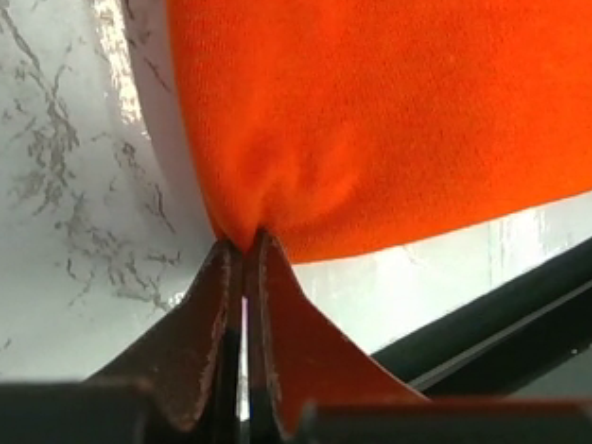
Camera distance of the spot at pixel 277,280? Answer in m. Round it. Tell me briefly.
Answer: It's roughly 0.12 m from the lens.
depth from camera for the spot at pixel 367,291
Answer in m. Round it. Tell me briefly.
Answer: The depth is 0.18 m.
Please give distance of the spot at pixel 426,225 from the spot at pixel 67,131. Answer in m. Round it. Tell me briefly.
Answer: The distance is about 0.08 m.
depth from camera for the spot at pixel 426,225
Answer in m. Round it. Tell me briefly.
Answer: Maybe 0.16 m.
